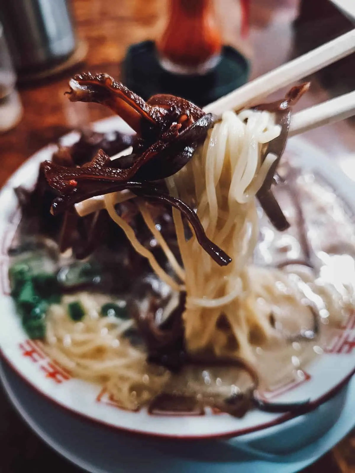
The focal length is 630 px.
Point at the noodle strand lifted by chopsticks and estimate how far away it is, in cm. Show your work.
Pixel: (138, 243)
Edge pixels: (104, 196), (176, 290)
Size in pixels = √((176 − 104)² + (290 − 196)²) = 118 px
Physical size ≈ 5.0 cm
Depth = focal length × physical size ÷ size in pixels = 630 × 5.0 ÷ 118 = 26.7 cm
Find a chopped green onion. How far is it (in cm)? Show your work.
Pixel: (27, 297)
Edge pixels: (26, 312), (29, 279)
Size in pixels = √((29 − 26)² + (312 − 279)²) = 33 px
Physical size ≈ 1.5 cm
Depth = focal length × physical size ÷ size in pixels = 630 × 1.5 ÷ 33 = 28.6 cm
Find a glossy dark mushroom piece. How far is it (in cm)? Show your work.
Pixel: (278, 150)
Edge pixels: (273, 226), (292, 88)
Size in pixels = √((292 − 273)² + (226 − 88)²) = 139 px
Physical size ≈ 5.3 cm
Depth = focal length × physical size ÷ size in pixels = 630 × 5.3 ÷ 139 = 24.0 cm
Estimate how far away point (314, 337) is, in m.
0.286
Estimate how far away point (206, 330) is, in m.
0.284
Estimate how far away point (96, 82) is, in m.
0.229
